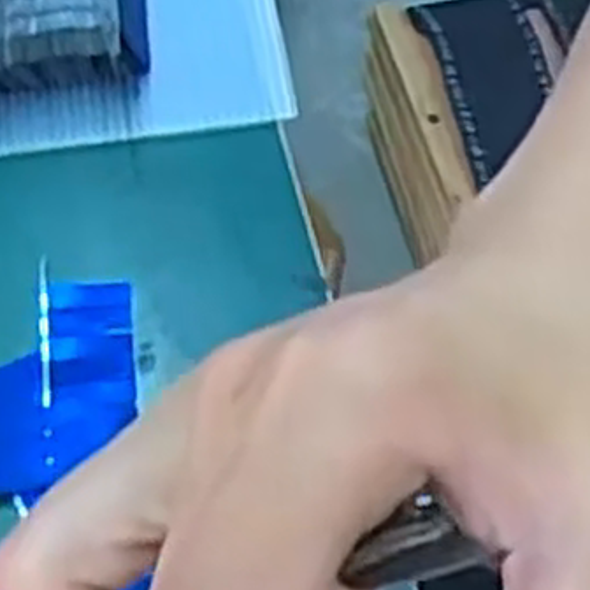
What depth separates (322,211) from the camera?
1234 mm

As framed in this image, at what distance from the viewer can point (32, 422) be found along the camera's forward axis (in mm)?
376

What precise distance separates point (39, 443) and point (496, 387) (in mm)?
216

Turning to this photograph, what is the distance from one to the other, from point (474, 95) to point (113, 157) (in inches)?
30.48

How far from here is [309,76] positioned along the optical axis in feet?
4.514

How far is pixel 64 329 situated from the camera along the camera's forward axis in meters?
0.392

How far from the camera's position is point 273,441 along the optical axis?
0.168 meters

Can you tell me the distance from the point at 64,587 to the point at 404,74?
39.18 inches

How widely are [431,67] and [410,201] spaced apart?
0.129 m

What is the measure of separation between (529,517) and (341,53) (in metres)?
1.249

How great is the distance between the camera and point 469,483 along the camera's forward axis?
0.179 meters

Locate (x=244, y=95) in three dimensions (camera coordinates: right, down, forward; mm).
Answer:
(-17, -66, 438)

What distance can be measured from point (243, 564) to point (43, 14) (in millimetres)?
291

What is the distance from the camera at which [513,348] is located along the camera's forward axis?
19.2 centimetres

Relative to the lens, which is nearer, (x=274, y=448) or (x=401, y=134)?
(x=274, y=448)

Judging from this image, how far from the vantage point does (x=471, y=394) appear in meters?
0.179

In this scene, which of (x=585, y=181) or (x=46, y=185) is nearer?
(x=585, y=181)

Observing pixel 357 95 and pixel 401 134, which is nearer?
pixel 401 134

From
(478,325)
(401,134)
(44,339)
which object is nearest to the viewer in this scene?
(478,325)

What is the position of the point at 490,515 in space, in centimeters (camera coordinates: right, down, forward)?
(2.7, 3.0, 18.2)

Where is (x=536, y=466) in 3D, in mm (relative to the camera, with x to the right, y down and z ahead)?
(33, 23, 182)

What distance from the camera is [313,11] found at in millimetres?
1416

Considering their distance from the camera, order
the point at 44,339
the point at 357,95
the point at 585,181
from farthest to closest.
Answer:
the point at 357,95, the point at 44,339, the point at 585,181
